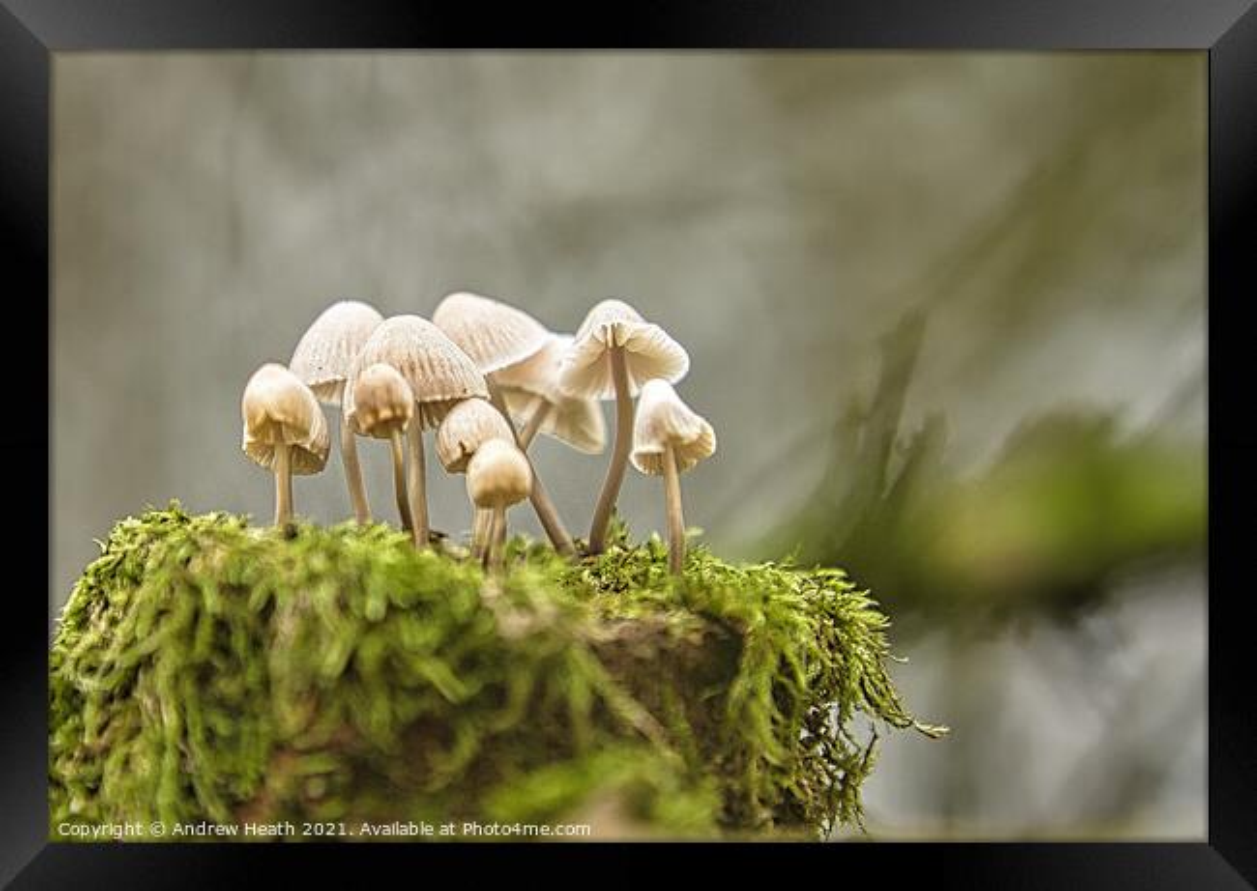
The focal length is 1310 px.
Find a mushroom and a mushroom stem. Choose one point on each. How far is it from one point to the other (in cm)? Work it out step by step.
Mushroom: pixel (494, 360), depth ≈ 20.7 cm
Mushroom stem: pixel (615, 455), depth ≈ 21.1 cm
Offset in the image plane ≈ 2.4 cm
Depth offset = 21.1 - 20.7 = 0.4 cm
Distance = sqrt(offset in the image plane^2 + depth offset^2) = sqrt(2.4^2 + 0.4^2) = 2.4 cm
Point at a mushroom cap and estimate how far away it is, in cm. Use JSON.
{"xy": [420, 366], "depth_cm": 19.0}
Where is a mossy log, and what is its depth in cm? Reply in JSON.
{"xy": [459, 683], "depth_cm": 17.2}
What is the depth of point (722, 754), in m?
0.181
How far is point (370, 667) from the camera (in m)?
0.171
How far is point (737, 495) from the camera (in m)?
0.266
